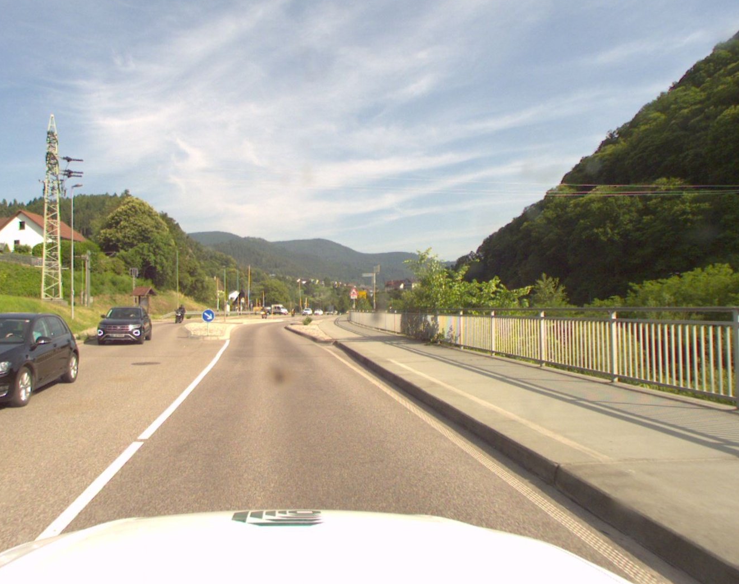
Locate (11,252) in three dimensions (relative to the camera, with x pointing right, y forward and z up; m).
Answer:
(-51.49, 70.68, 5.76)

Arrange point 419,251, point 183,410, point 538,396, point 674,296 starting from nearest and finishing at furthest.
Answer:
point 183,410
point 538,396
point 419,251
point 674,296

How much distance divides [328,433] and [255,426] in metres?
1.03

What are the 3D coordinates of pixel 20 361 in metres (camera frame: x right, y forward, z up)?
(-5.55, 7.80, -1.09)

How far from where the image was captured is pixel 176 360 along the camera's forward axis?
47.5 feet

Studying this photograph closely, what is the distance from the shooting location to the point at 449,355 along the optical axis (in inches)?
576

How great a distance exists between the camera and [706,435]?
586 centimetres

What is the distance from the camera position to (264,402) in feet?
27.4

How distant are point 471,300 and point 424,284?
2.07 meters

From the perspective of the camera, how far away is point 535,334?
1225 cm

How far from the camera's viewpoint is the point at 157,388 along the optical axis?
375 inches

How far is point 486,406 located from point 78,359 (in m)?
8.16

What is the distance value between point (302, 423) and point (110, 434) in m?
2.37

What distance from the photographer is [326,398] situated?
29.0ft

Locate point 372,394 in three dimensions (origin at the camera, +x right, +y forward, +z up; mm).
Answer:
(0, 9397, -1721)

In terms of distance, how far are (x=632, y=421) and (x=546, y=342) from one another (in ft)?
17.7

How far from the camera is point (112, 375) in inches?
443

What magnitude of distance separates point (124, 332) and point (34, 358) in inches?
528

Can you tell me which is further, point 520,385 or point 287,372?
point 287,372

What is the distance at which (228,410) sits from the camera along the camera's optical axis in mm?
7685

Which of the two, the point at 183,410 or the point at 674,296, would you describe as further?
the point at 674,296

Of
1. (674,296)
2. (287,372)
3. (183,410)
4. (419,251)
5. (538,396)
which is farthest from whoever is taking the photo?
(674,296)

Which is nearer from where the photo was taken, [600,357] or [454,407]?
[454,407]
